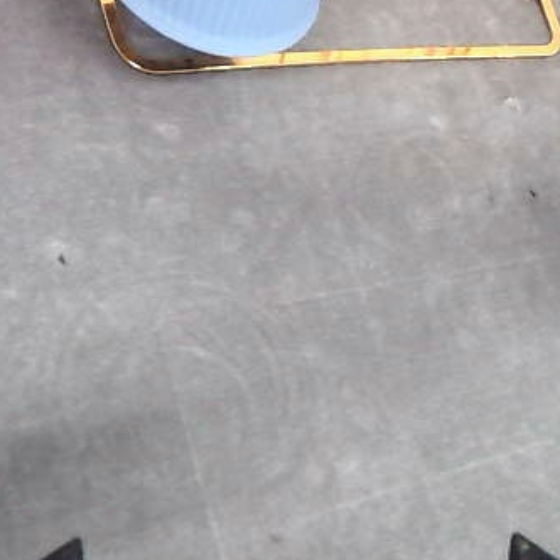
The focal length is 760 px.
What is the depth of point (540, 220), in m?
0.358
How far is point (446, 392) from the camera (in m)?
0.312
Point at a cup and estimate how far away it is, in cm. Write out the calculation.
Pixel: (223, 16)
Endpoints: (137, 16), (316, 16)
Span in pixels = 316 - 137 = 179 px
Physical span ~ 6.3 cm
Depth = focal length * physical span / span in pixels = 760 * 6.3 / 179 = 26.7 cm
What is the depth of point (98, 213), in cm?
27.9
